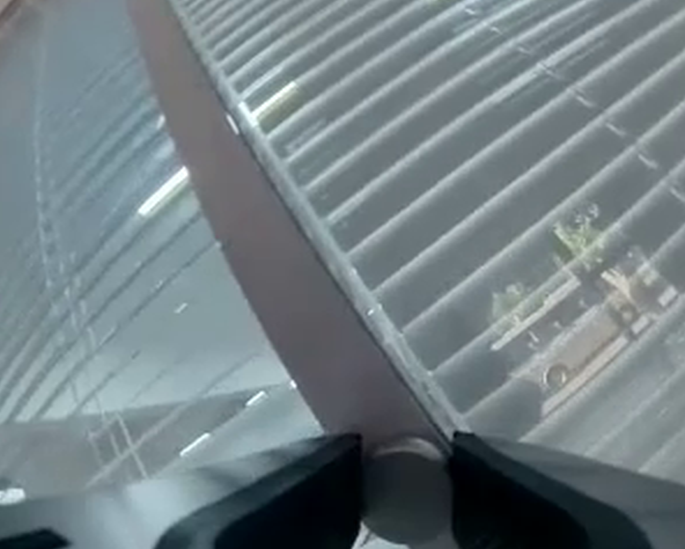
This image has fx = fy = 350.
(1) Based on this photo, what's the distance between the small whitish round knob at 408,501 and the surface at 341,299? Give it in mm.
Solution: 70 millimeters.
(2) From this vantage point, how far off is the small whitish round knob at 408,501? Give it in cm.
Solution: 10.0 centimeters.
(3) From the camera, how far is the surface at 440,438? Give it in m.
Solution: 0.106 meters.
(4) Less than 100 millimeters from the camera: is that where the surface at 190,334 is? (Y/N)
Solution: N.
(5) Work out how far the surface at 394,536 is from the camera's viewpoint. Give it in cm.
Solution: 10.0 centimeters.
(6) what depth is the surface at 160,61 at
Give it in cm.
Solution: 19.2 centimeters.
